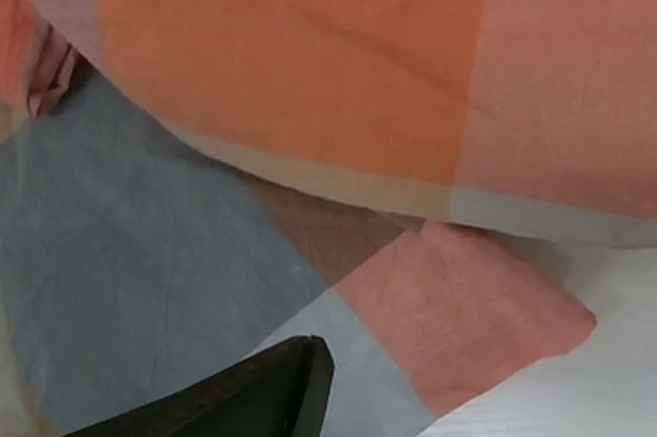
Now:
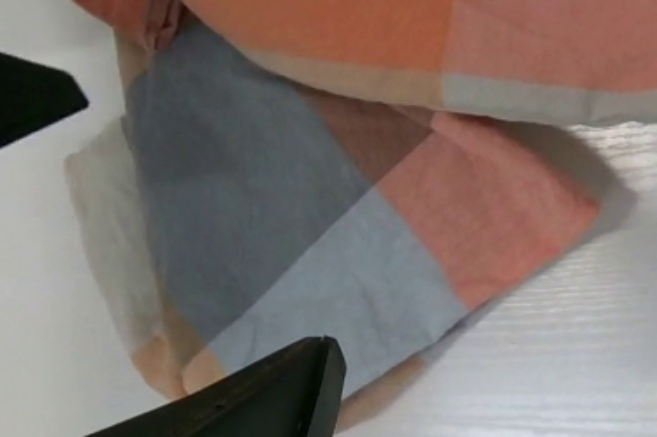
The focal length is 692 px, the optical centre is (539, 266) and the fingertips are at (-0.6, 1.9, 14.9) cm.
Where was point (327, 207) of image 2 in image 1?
[271, 310]
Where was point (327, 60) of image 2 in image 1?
[308, 159]
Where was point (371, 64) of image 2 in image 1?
[365, 168]
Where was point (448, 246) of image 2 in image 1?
[414, 351]
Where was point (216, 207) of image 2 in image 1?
[118, 308]
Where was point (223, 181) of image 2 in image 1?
[129, 277]
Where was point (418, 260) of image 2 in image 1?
[378, 365]
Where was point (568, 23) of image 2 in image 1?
[589, 145]
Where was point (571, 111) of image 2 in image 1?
[596, 235]
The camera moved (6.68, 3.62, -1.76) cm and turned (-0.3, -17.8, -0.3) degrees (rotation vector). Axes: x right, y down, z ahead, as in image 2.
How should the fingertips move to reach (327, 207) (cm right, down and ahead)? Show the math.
Match in image 1: (271, 310)
Lens distortion: small
Without the rotation = (271, 310) rotated by (0.3, 17.8, 0.3) degrees = (498, 303)
Parallax in x = 498 − 327 = 171 px
Pixels from centre = 498 − 539 = -41 px
Depth = (focal length × move right − pixels from centre × move ahead) / parallax = (692 × 6.68 − (-41) × (-1.76)) / 171 = (4622.56 − 72.16) / 171 = 4550.4 / 171 = 26.6 cm
Right of the camera = (x − centre x) × depth / focal length = (327 − 539) × 26.6 / 692 = -8.1 cm
Down from the camera = (y − centre y) × depth / focal length = (207 − 266) × 26.6 / 692 = -2.3 cm
Offset = (right, down, depth) − fingertips = (-8.1, -2.3, 26.6) − (-0.6, 1.9, 14.9) = (-7.5, -4.2, 11.7) cm
Would closing now pinch that exact spot? no
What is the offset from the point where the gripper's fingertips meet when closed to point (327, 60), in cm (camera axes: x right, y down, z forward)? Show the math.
Match in image 1: (308, 159)
Lens distortion: small
Without the rotation = (308, 159) rotated by (0.3, 17.8, 0.3) degrees = (531, 160)
Parallax in x = 531 − 327 = 204 px
Pixels from centre = 531 − 539 = -8 px
Depth = (focal length × move right − pixels from centre × move ahead) / parallax = (692 × 6.68 − (-8) × (-1.76)) / 204 = (4622.56 − 14.08) / 204 = 4608.48 / 204 = 22.6 cm
Right of the camera = (x − centre x) × depth / focal length = (327 − 539) × 22.6 / 692 = -6.9 cm
Down from the camera = (y − centre y) × depth / focal length = (60 − 266) × 22.6 / 692 = -6.7 cm
Offset = (right, down, depth) − fingertips = (-6.9, -6.7, 22.6) − (-0.6, 1.9, 14.9) = (-6.3, -8.6, 7.7) cm
Would closing now pinch that exact spot? no
